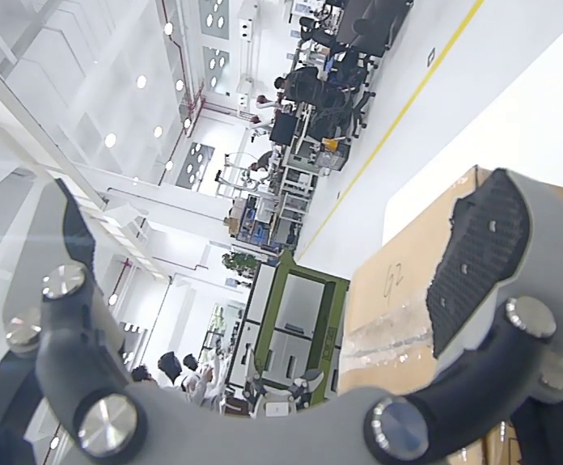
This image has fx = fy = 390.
(1) Estimate the distance from the camera to the spot at pixel <470, 356>. Use m.
Solution: Close to 0.07 meters.
(2) Estimate the distance from the camera to the spot at pixel <248, 6>. Use m.
Solution: Close to 5.47 meters.
(3) Estimate the distance from the camera to the spot at pixel <182, 141>. Use m.
Solution: Close to 6.54 meters.
(4) Estimate the distance from the camera to the spot at pixel <543, 179>. Use m.
Solution: Close to 0.45 meters.
(5) Estimate the distance from the camera to the spot at pixel <378, 40>. Use m.
Solution: Close to 4.31 meters.
